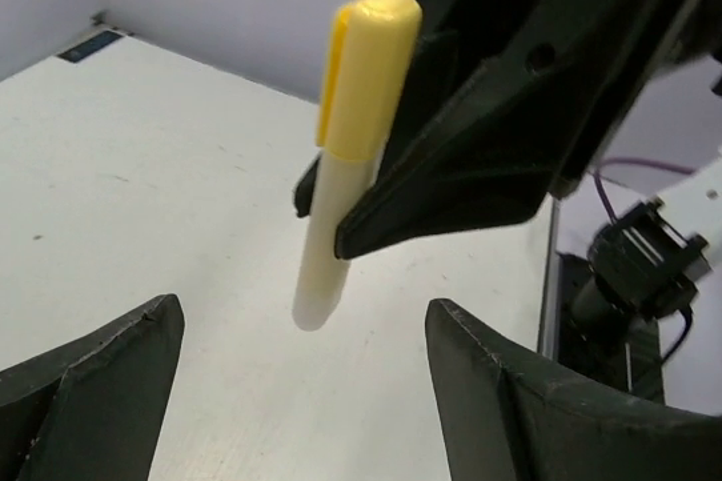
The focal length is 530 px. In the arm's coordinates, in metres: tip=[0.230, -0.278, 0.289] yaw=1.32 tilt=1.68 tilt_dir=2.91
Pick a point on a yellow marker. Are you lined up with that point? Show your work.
Yellow marker: pixel (376, 28)
Spot straight below the gripper: below the picture
Error right in the picture ≈ 0.006 m
Error up in the picture ≈ 0.027 m
Picture right, in the arm's axes = (cos(yaw), sin(yaw)) = (cos(1.32), sin(1.32)) = (0.248, 0.969)
Picture up, in the arm's axes = (-sin(yaw), cos(yaw)) = (-0.969, 0.248)
Move = error right × picture right + error up × picture up = 0.006 × (0.248, 0.969) + 0.027 × (-0.969, 0.248) = (-0.025, 0.013) m
New position = tip + move = (0.230, -0.278) + (-0.025, 0.013) = (0.205, -0.265) m
Length of the move = √((-0.025)² + 0.013²) = 0.028 m
Lined up (within 0.02 m)? 0.028 ≥ 0.02, so no
